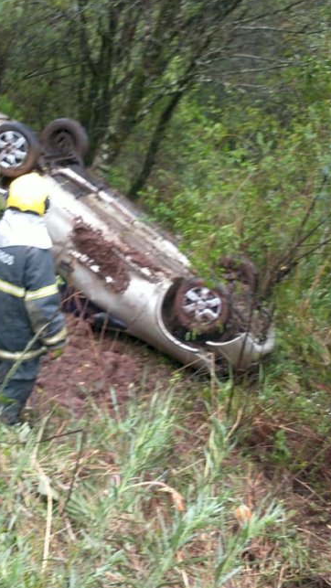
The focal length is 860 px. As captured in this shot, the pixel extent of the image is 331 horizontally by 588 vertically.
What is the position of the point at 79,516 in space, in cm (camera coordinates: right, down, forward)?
(-36, 92, 365)

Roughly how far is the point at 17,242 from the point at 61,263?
2.25 meters

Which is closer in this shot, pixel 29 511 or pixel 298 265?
pixel 29 511

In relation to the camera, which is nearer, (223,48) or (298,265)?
(298,265)

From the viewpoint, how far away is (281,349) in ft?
21.1

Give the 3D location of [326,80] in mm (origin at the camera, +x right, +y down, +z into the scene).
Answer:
(1504, -2000, 8059)

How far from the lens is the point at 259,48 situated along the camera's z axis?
9.12 metres

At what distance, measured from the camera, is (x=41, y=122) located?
10.3 m

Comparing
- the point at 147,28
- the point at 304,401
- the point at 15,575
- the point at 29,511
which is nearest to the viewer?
the point at 15,575

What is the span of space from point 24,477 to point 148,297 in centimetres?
292

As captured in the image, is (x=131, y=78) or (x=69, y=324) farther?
(x=131, y=78)

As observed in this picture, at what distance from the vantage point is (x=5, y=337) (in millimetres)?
4729

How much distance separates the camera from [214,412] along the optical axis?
5.54 m

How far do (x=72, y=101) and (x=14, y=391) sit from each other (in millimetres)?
6102

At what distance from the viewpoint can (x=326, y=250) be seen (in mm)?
6134

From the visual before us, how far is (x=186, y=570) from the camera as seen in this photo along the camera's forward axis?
141 inches

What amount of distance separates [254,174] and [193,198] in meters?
0.52

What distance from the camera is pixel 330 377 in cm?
624

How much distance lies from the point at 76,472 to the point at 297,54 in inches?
265

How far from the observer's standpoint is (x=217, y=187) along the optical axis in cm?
689

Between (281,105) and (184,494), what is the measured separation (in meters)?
5.62

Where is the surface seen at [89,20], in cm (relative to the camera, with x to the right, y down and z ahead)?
(-83, -300, 923)

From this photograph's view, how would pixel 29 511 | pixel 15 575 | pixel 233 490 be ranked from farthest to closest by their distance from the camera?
pixel 233 490 → pixel 29 511 → pixel 15 575
